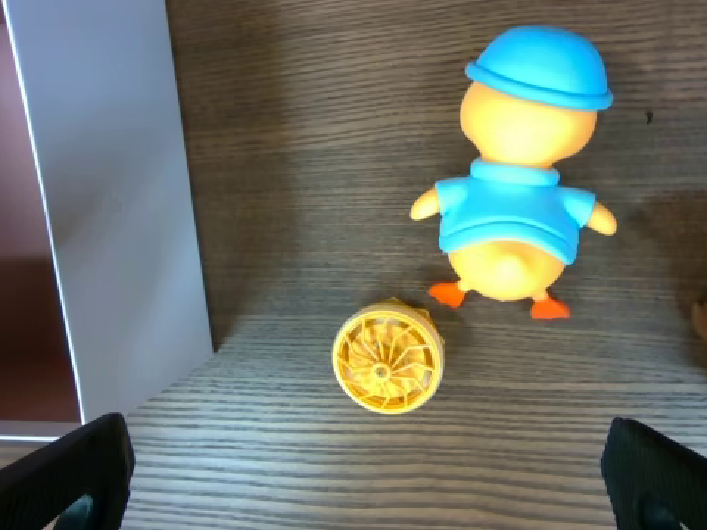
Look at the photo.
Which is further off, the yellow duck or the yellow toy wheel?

I think the yellow toy wheel.

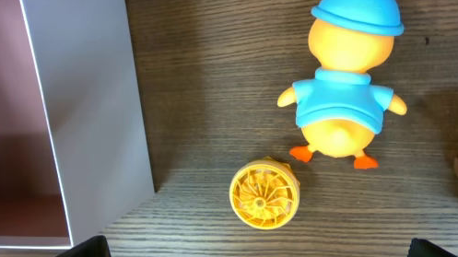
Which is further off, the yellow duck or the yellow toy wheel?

I think the yellow toy wheel.

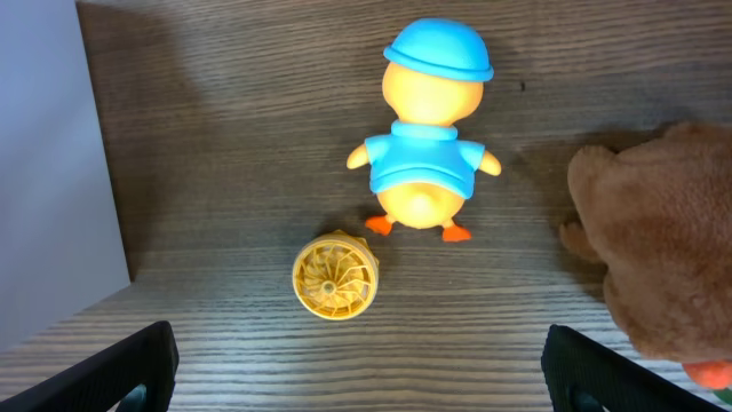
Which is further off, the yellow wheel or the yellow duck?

I think the yellow wheel.

